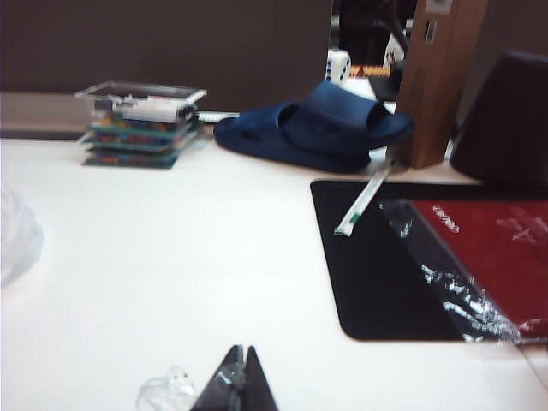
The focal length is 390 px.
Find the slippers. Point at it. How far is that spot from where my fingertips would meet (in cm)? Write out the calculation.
Where the fingertips would meet: pixel (242, 355), depth ≈ 9.6 cm
Slippers: pixel (312, 128), depth ≈ 56.2 cm
Ahead = object depth − fingertip depth = 56.2 − 9.6 = 46.6 cm
Right of the fingertips ≈ 5.7 cm
Down from the fingertips ≈ -14.6 cm
Straight-line distance = √(ahead² + right² + down²) = √(46.6² + 5.7² + (-14.6)²) = 49.2 cm
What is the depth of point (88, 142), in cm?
57.1
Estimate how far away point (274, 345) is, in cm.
29.3
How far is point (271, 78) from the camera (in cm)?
72.4
